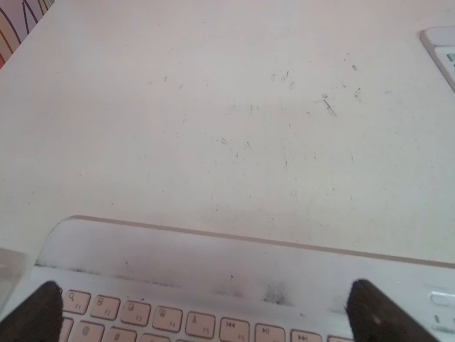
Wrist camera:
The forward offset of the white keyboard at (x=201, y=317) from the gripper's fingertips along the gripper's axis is 3 centimeters.
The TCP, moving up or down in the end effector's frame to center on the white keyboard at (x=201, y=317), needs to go 6 centimeters down.
